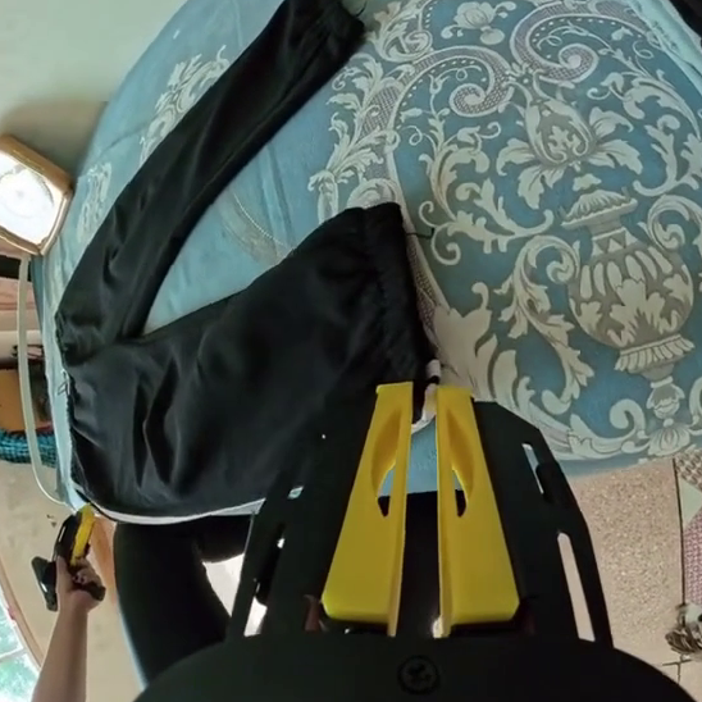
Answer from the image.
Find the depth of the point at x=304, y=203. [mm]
In this image, the depth of the point at x=304, y=203 is roughly 270 millimeters.
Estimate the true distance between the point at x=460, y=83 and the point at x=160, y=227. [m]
Straight-line distance, the point at x=460, y=83 to the point at x=160, y=227: 0.346 meters.
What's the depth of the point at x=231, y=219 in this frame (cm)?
The depth of the point at x=231, y=219 is 32.6 centimeters.
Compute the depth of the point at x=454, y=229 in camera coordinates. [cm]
The estimated depth of the point at x=454, y=229 from the camera is 19.8 centimeters.
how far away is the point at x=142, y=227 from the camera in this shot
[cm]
Seen from the camera, the point at x=142, y=227 lies at a depth of 41.2 centimeters.
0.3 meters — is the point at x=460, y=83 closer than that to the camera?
yes
